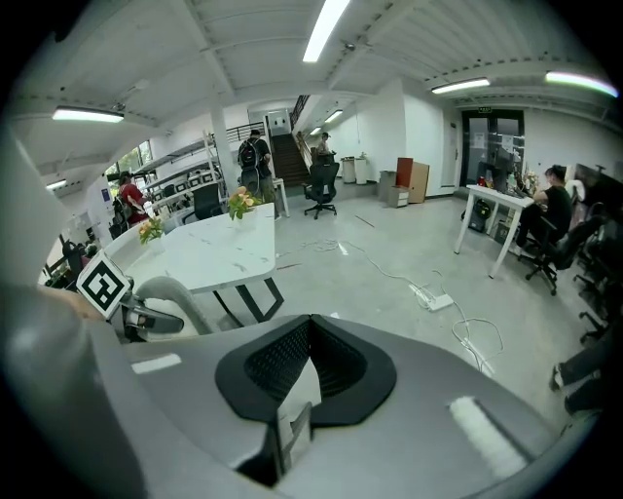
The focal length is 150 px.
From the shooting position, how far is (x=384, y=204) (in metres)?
3.027

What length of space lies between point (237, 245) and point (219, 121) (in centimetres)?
358.5

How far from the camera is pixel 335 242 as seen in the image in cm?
186.7

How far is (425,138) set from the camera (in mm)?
2418

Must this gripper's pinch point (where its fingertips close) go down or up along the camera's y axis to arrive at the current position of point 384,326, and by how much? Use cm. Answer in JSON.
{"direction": "down", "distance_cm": 49.5}

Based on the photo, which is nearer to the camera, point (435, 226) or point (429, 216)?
point (435, 226)

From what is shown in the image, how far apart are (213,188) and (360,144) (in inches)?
160.03

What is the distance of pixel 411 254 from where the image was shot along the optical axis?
141.4 centimetres

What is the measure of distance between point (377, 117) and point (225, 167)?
377.4cm

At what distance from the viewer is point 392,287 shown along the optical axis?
1101 mm

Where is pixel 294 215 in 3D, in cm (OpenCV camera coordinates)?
(-36.4, -55.4, 297.3)

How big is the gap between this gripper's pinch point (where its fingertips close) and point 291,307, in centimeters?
108.0

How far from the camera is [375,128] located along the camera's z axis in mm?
3036

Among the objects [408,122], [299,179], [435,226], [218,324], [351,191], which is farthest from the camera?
[299,179]

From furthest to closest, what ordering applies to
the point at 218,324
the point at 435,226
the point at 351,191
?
the point at 351,191 > the point at 435,226 > the point at 218,324

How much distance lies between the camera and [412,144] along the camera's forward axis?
7.985ft

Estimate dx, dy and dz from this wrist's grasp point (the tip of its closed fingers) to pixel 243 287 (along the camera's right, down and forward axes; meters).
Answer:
(-0.242, 0.108, 0.389)

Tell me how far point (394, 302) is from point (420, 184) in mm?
3010

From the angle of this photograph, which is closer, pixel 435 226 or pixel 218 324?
pixel 218 324

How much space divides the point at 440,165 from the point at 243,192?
180.37 inches

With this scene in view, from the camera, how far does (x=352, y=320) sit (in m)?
0.916

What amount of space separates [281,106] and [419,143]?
213.72 inches

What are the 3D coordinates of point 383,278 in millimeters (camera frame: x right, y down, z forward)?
(624, 312, 1206)

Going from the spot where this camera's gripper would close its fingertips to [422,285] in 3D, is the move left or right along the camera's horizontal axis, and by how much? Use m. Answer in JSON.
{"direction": "right", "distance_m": 0.939}

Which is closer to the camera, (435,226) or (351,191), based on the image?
(435,226)

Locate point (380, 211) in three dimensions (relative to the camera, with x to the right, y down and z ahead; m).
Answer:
(1.294, -0.589, 2.633)

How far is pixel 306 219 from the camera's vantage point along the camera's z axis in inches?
106.53
